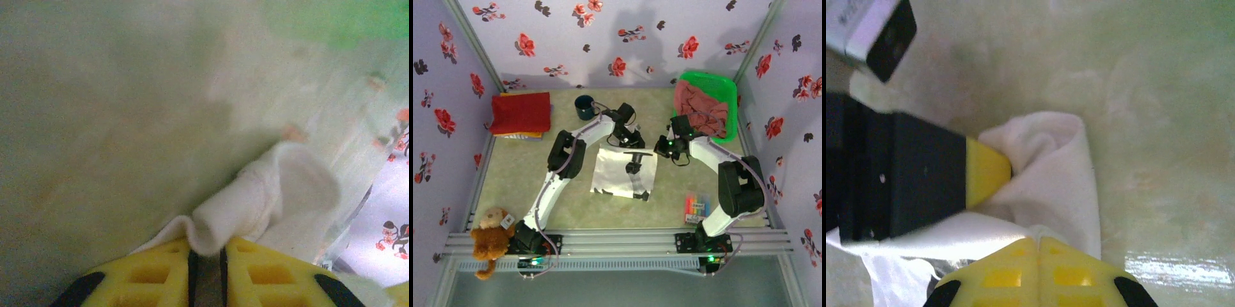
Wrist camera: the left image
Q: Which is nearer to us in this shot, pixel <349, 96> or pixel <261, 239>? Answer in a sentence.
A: When pixel <349, 96> and pixel <261, 239> are compared by distance to the camera, the closer is pixel <261, 239>.
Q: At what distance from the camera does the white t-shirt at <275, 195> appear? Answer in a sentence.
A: Measured from the camera, the white t-shirt at <275, 195> is 9.9 cm away.
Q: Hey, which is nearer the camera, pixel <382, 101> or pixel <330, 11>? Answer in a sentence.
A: Between pixel <382, 101> and pixel <330, 11>, the one closer to the camera is pixel <330, 11>.
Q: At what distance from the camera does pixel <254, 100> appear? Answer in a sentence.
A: Pixel <254, 100> sits 7.7 cm from the camera.
